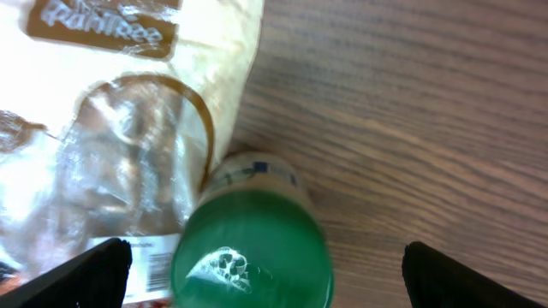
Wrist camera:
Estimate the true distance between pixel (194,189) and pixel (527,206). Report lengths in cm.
23.0 cm
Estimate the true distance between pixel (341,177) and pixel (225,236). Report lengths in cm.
11.2 cm
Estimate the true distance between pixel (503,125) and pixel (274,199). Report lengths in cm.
17.2 cm
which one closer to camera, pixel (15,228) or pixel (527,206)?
pixel (15,228)
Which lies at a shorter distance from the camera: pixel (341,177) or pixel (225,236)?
pixel (225,236)
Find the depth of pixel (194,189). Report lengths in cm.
17.5 cm
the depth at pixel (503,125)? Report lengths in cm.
18.0 cm
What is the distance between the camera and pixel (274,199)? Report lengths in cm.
10.6 cm
